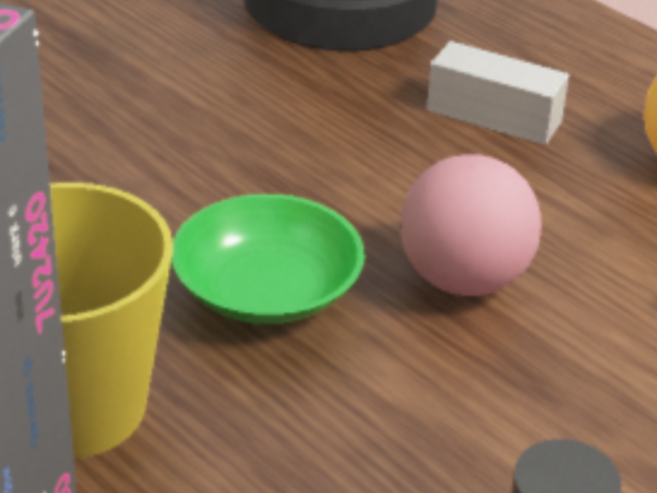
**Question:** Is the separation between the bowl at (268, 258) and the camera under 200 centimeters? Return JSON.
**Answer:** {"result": true}

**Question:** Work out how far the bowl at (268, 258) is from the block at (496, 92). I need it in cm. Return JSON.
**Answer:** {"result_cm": 17.6}

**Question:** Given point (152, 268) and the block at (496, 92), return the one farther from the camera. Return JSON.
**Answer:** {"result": "block at (496, 92)"}

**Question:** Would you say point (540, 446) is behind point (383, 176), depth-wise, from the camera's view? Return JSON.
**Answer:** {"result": false}

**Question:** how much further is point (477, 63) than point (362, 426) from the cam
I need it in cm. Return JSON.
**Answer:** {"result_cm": 17.9}

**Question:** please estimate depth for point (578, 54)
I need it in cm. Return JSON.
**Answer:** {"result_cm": 89.0}

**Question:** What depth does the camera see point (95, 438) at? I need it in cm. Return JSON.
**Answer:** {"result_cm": 60.8}

